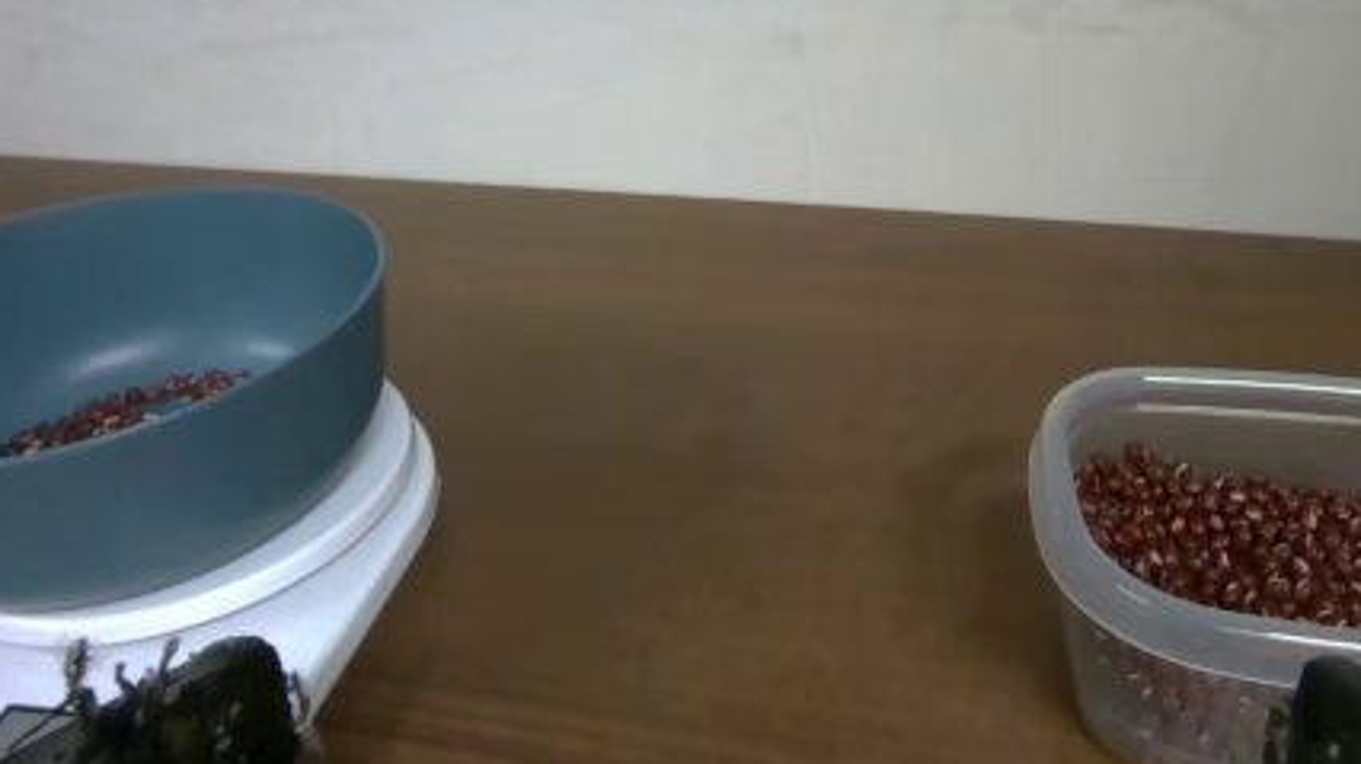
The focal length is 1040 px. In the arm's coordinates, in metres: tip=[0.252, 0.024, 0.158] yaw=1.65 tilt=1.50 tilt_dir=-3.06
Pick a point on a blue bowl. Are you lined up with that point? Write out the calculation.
Blue bowl: pixel (97, 295)
Spot straight below the gripper: below the picture
Error right in the picture ~ -0.249 m
Error up in the picture ~ 0.257 m
Picture right, in the arm's axes = (cos(yaw), sin(yaw)) = (cos(1.65), sin(1.65)) = (-0.079, 0.997)
Picture up, in the arm's axes = (-sin(yaw), cos(yaw)) = (-0.997, -0.079)
Move = error right * picture right + error up * picture up = -0.249 * (-0.079, 0.997) + 0.257 * (-0.997, -0.079) = (-0.237, -0.269) m
Goal = tip + move = (0.252, 0.024) + (-0.237, -0.269) = (0.015, -0.245) m
Length of the move = sqrt((-0.237)**2 + (-0.269)**2) = 0.359 m
Lined up (within 0.02 m)? 0.359 >= 0.02, so no
